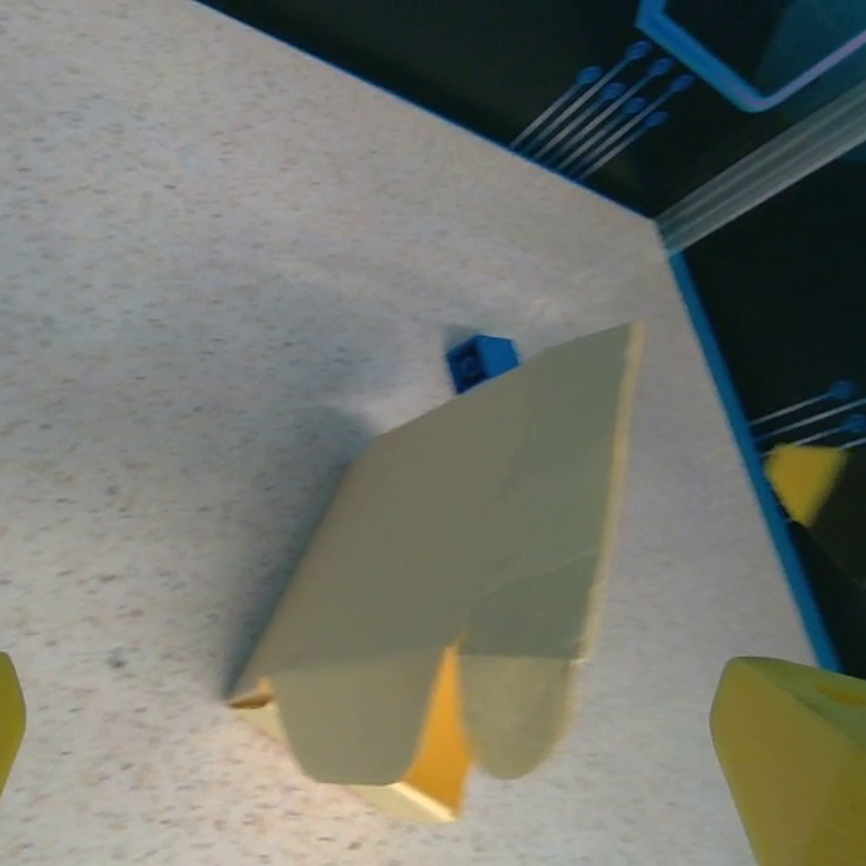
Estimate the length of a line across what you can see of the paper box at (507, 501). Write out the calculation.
Actual size ≈ 18.6 cm
Edges: (357, 788), (595, 335)
Size in pixels = sqrt((595 - 357)^2 + (788 - 335)^2) = 512 px
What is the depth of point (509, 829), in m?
0.367
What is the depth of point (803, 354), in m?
0.737
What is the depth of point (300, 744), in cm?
25.3
